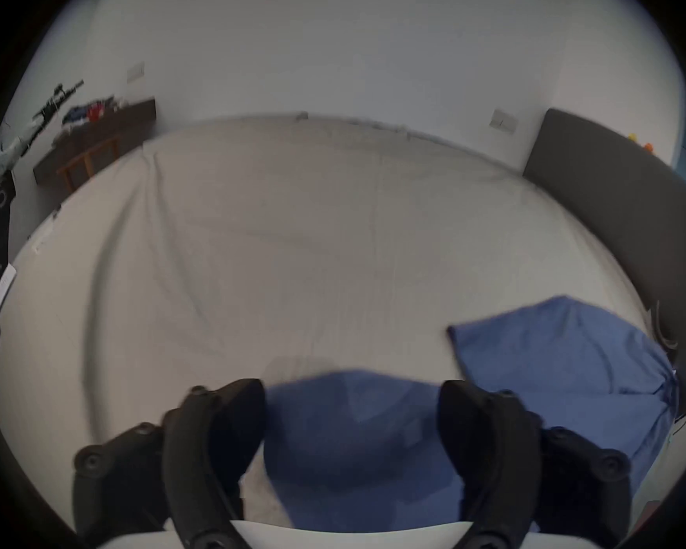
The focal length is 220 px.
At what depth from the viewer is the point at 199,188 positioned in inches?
10.03

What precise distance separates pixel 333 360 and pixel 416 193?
11.02 inches

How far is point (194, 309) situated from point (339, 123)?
806 millimetres

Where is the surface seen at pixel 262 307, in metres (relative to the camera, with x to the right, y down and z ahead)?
(-0.054, 0.022, 0.144)

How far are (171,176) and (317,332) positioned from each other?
14.66 inches

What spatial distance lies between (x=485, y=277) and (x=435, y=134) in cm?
107.2

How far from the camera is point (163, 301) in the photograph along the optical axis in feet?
0.43

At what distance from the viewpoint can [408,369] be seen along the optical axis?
0.12 meters

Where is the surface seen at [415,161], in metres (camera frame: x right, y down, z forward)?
(0.164, -0.262, 0.452)

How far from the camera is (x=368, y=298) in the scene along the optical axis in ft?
0.53

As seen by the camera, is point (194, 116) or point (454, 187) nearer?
point (454, 187)

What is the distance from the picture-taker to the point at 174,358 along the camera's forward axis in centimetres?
10.7

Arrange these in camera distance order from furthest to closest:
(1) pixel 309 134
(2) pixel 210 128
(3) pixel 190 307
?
(2) pixel 210 128
(1) pixel 309 134
(3) pixel 190 307

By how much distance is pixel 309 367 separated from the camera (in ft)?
0.39

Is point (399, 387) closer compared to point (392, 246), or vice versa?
point (399, 387)

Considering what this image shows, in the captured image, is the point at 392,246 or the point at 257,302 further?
the point at 392,246

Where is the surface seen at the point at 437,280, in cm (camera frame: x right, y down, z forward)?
(8.2, 0.5, 18.3)

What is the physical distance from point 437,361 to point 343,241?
130mm

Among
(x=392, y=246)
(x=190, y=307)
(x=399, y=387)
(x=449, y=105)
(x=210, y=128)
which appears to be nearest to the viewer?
(x=399, y=387)

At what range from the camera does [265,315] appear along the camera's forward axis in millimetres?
140

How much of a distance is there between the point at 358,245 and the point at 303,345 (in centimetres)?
10.8

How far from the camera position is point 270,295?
15.2 cm

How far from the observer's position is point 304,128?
56.1 cm
